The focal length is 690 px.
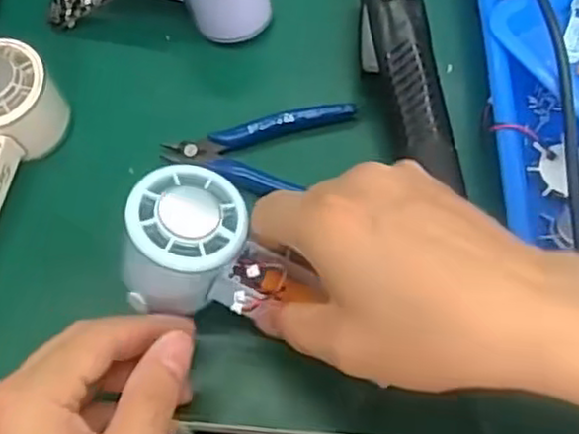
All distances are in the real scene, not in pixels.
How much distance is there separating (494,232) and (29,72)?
259mm

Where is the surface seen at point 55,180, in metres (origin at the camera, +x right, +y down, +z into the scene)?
(-0.143, -0.023, 0.421)

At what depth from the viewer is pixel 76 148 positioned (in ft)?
1.41

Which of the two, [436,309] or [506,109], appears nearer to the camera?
[436,309]

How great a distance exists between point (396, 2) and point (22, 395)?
306 millimetres

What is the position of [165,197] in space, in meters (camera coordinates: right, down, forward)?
(-0.059, -0.010, 0.332)

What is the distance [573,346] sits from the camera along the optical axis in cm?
26.1

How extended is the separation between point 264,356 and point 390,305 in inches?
5.19

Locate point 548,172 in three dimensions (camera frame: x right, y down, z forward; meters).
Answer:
(0.149, -0.027, 0.402)

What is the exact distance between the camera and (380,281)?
27.0 cm

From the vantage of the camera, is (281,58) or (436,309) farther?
(281,58)

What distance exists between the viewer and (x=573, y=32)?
0.43 m

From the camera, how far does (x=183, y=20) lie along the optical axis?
45.3 cm

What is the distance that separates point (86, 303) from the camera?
0.42 m

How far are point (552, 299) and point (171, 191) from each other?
6.88 inches

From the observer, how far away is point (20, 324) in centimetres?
39.7

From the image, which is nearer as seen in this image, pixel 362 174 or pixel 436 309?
pixel 436 309

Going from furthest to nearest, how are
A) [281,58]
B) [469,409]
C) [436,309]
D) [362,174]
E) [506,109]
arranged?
[281,58], [506,109], [469,409], [362,174], [436,309]

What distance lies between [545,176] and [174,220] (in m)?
0.22

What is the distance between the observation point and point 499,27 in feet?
1.39

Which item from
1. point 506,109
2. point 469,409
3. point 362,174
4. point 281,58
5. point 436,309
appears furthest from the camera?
point 281,58

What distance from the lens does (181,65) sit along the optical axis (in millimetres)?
455
